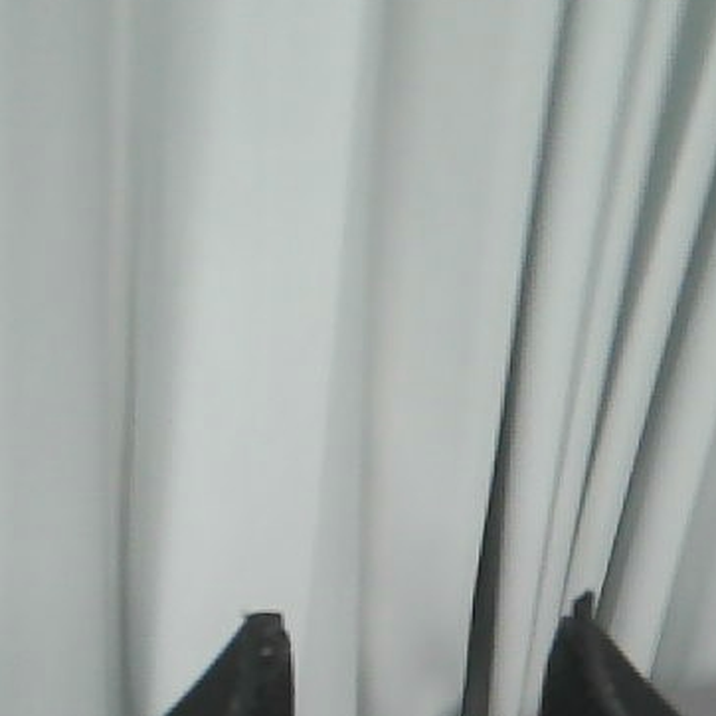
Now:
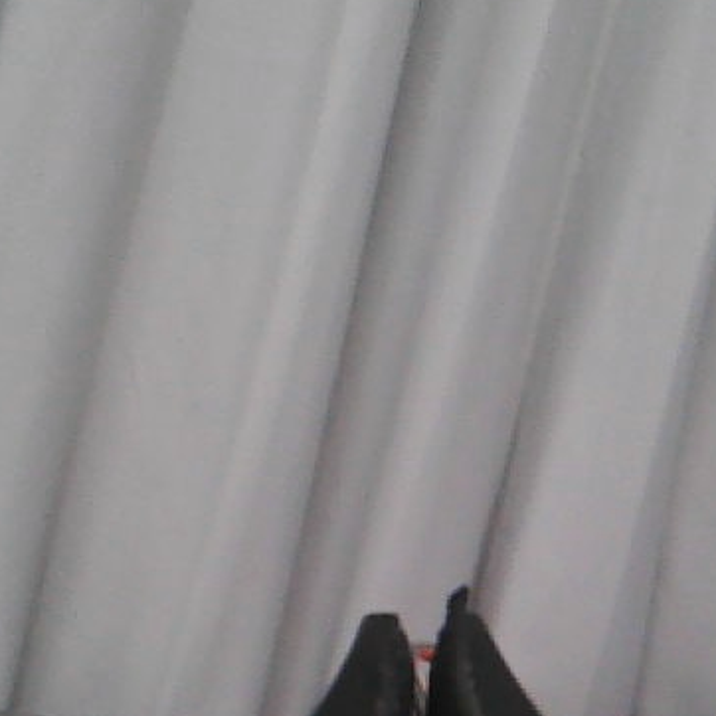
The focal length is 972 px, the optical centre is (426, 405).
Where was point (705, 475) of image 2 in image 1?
[407, 323]
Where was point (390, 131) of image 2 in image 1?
out of view
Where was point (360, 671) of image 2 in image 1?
on the gripper
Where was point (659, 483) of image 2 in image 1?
[347, 364]
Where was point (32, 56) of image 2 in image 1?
out of view
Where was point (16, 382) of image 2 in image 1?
out of view
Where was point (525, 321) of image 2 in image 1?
[99, 151]
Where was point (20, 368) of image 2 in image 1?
out of view
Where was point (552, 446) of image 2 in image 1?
[185, 338]
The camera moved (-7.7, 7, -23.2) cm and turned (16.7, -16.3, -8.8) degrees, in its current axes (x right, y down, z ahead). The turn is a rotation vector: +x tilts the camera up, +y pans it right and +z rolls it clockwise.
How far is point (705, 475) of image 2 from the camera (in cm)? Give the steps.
Same point in image 1: (407, 323)
Lens distortion: small
With the camera's turn undone = (407, 323) rotated by (-16.7, 16.3, 8.8) degrees = (684, 633)
Shift in y = 633 - 475 = 158 px
Pixels from centre = 633 - 405 = 228 px
Depth = (focal length × move down - pixels from centre × move ahead) / shift = (972 × 7 - 228 × (-23.2)) / 158 = (6804 - (-5289.6)) / 158 = 12093.6 / 158 = 76.5 cm
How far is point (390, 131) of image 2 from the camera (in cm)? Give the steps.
Same point in image 1: out of view, so can't triangulate
Estimated depth ≈ 66.3 cm
